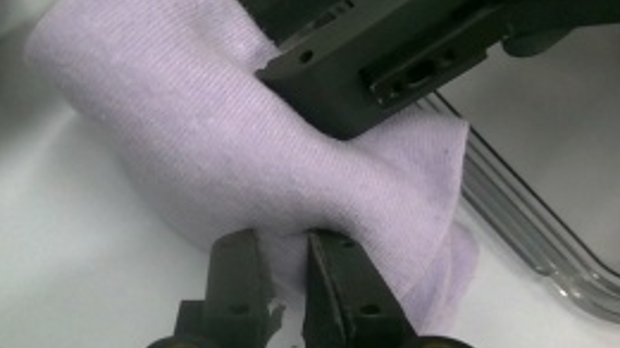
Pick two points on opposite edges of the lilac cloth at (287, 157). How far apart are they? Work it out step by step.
Actual size ≈ 9.7 cm
Opposite edges: (50, 12), (471, 270)
Apparent size = √((471 − 50)² + (270 − 12)²) = 494 px
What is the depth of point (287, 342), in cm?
11.5
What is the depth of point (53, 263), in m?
0.114
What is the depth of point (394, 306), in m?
0.070
